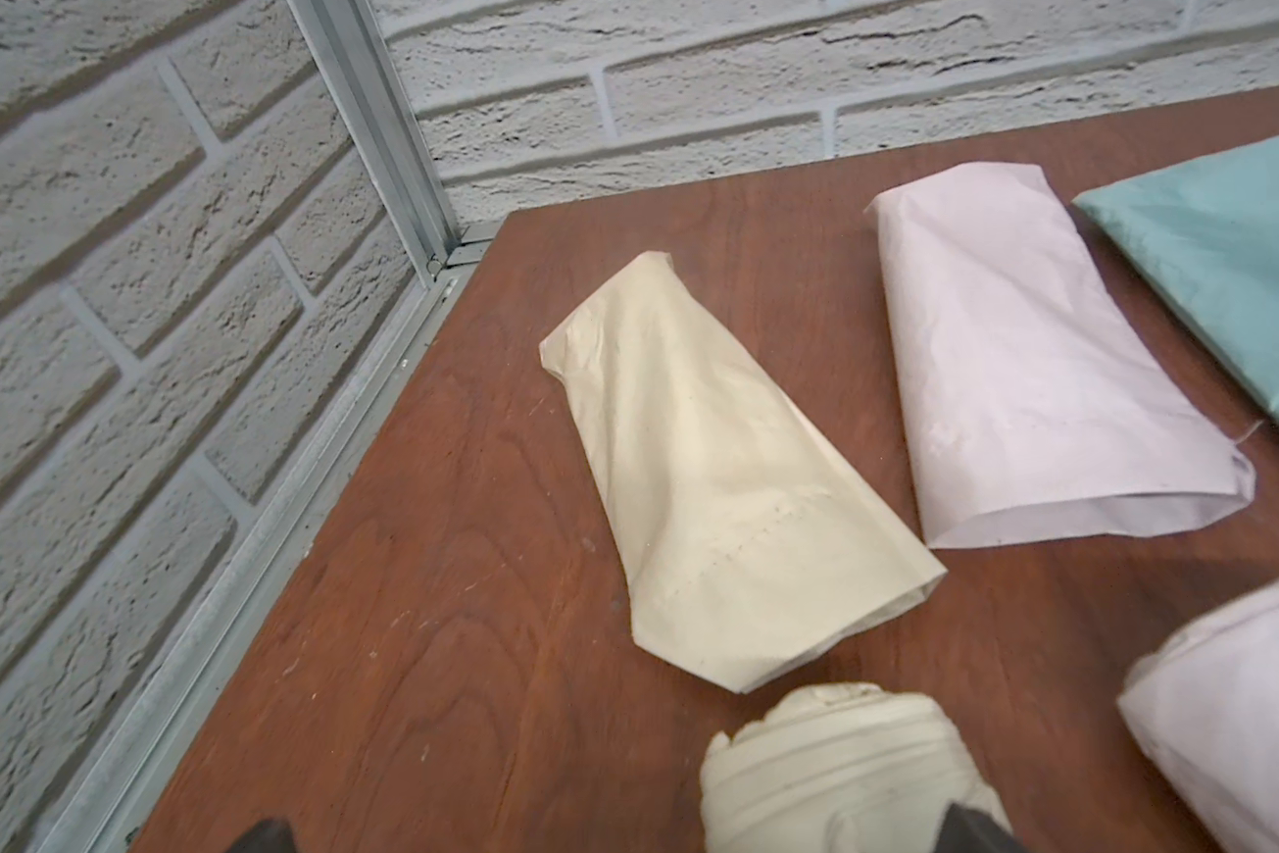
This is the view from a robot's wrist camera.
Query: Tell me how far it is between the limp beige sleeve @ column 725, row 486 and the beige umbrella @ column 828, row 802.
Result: That's roughly 96mm.
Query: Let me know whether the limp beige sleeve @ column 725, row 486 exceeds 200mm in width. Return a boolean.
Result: False
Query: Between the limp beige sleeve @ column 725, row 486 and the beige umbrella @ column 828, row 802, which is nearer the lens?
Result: The closer one is the beige umbrella.
